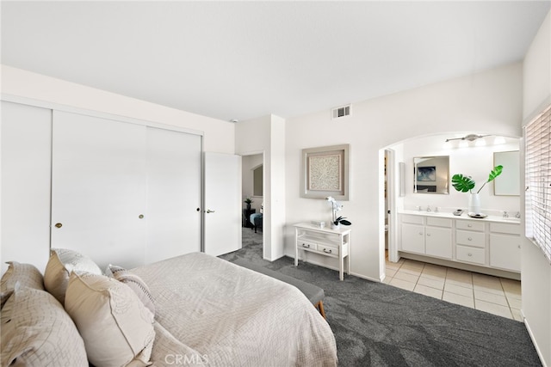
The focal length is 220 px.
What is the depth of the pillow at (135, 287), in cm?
129.9
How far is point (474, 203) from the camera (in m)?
3.340
